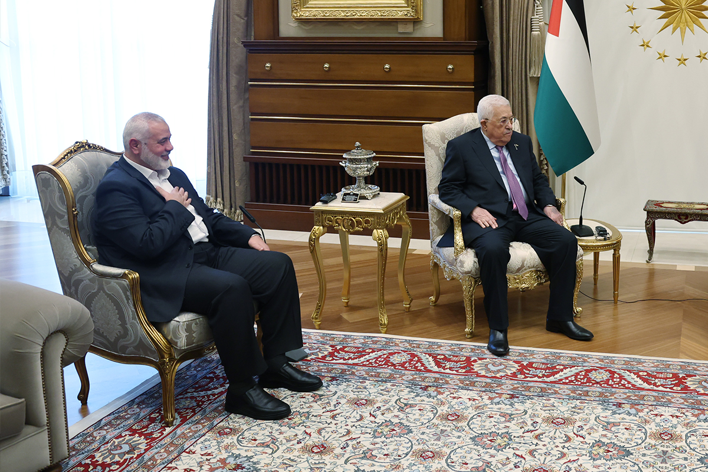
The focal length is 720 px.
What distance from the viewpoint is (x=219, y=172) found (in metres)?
6.43

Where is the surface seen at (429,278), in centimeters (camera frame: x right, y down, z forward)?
(51, 29, 484)

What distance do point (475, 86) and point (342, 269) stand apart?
1803 mm

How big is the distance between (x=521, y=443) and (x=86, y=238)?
6.40 feet

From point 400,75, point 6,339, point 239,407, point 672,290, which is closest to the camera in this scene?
point 6,339

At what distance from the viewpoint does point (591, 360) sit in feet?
11.3

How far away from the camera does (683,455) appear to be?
2.60 m

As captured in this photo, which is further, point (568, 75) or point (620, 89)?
point (620, 89)

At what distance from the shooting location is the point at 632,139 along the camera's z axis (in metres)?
5.79

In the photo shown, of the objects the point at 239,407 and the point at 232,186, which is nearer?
the point at 239,407

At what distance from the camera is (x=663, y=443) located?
2.68 meters

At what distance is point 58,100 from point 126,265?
16.8ft

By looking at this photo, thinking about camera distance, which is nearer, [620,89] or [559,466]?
[559,466]

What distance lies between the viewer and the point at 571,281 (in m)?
3.78

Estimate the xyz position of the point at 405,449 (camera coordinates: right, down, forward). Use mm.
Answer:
(192, 797, 2686)

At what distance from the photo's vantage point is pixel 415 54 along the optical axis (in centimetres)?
555

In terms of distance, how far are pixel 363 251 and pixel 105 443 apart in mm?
3005

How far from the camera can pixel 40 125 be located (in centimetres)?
754

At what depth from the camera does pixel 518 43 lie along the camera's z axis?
5539 mm

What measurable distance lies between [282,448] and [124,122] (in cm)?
550

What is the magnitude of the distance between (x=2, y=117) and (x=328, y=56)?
3.89 meters

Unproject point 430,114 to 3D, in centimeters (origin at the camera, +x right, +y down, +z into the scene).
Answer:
(60, -94, 561)

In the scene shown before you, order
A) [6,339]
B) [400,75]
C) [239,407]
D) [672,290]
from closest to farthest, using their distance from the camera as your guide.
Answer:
[6,339]
[239,407]
[672,290]
[400,75]
